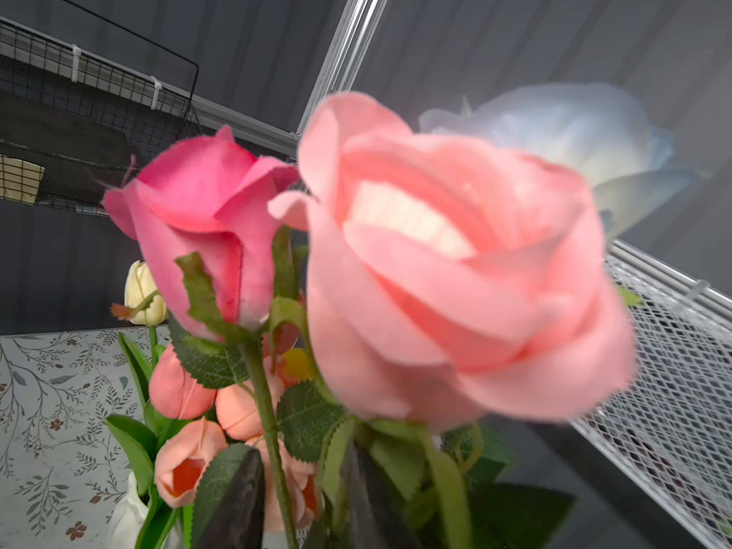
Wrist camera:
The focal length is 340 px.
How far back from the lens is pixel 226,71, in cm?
Roughly 47.8 centimeters.
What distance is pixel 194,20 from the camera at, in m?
Roughly 0.419 meters from the viewpoint.
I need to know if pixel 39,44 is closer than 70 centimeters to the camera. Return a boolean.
True
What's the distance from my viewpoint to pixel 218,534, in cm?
It's about 6.1 centimeters away.
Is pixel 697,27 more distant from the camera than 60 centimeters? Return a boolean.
False
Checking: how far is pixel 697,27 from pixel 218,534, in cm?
approx 48.4 centimeters
